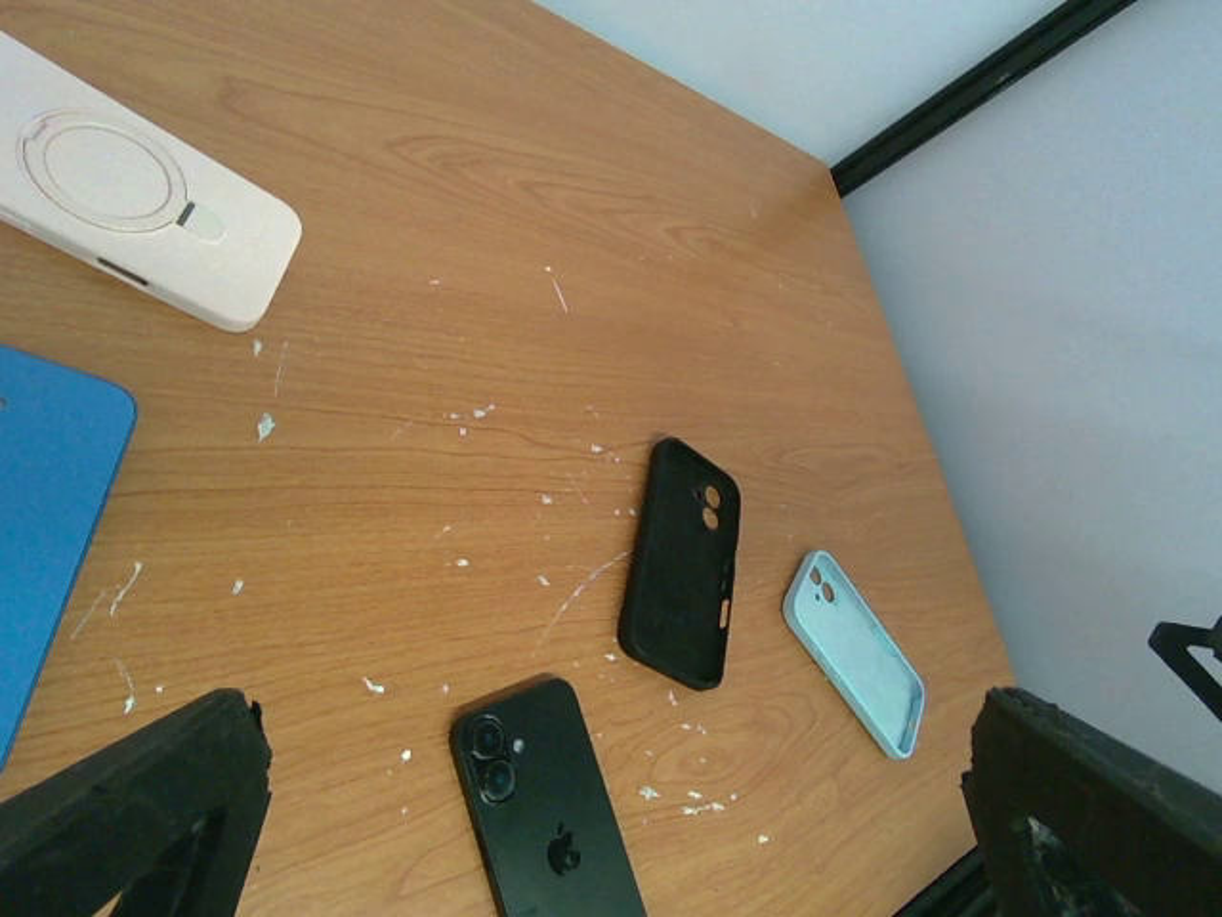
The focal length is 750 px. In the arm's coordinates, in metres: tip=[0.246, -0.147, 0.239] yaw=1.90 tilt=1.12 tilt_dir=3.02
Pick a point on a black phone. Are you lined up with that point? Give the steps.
Black phone: at (550, 812)
Going straight down, the gripper lands at: (160, 822)
Offset right in the picture ≈ 0.158 m
Offset up in the picture ≈ 0.011 m
Picture right, in the arm's axes = (cos(yaw), sin(yaw)) = (cos(1.90), sin(1.90)) = (-0.323, 0.946)
Picture up, in the arm's axes = (-sin(yaw), cos(yaw)) = (-0.946, -0.323)
Move = offset right * picture right + offset up * picture up = 0.158 * (-0.323, 0.946) + 0.011 * (-0.946, -0.323) = (-0.061, 0.146) m
Goal = tip + move = (0.246, -0.147) + (-0.061, 0.146) = (0.185, -0.001) m
Length of the move = sqrt((-0.061)^2 + 0.146^2) = 0.158 m
Lined up (within 0.02 m)? 0.158 >= 0.02, so no
